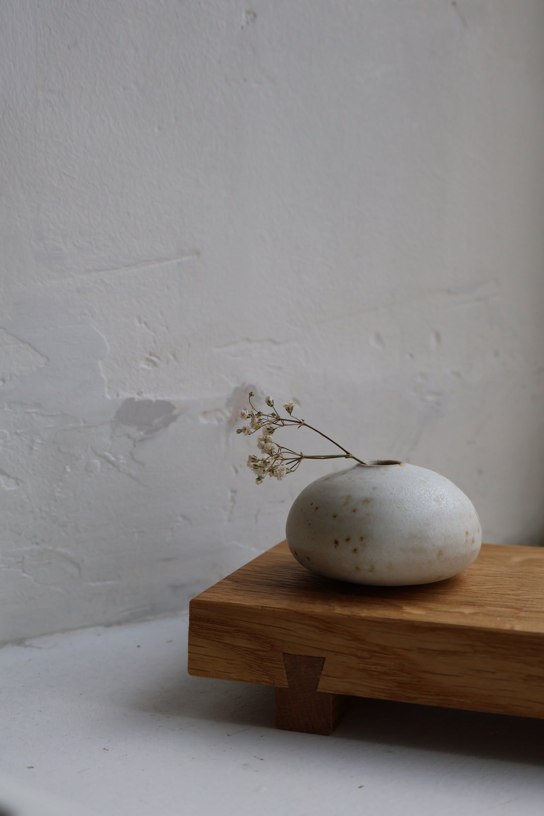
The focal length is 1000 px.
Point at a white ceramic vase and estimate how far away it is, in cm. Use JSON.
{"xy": [384, 525], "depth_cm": 47.1}
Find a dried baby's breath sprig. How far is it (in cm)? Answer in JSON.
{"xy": [277, 451], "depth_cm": 53.6}
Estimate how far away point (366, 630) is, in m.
0.454
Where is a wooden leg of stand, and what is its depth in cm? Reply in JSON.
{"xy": [307, 698], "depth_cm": 47.2}
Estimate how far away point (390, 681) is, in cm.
45.2
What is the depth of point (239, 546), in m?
0.657
